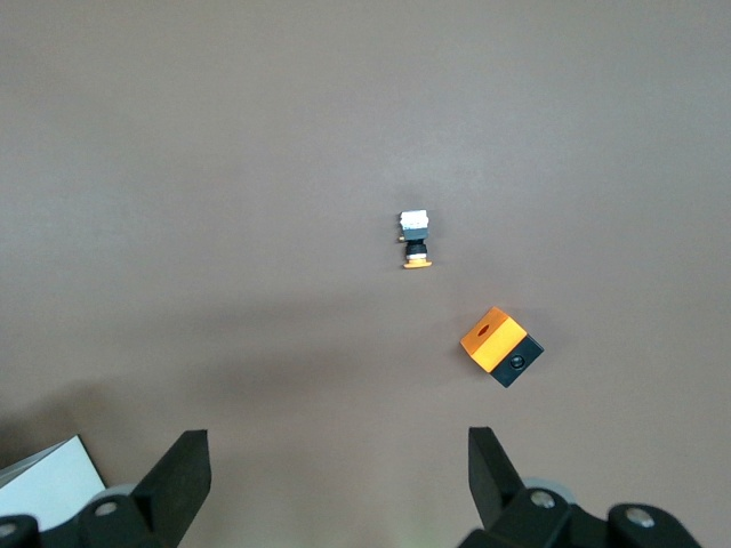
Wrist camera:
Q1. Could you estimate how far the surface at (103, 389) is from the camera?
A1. About 652 mm

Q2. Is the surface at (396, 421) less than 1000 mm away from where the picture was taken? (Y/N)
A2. Y

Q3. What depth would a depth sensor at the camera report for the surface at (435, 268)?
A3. About 625 mm

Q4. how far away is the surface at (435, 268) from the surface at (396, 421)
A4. About 235 mm

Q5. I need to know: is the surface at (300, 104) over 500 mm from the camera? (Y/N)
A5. Y

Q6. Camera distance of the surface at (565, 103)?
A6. About 594 mm

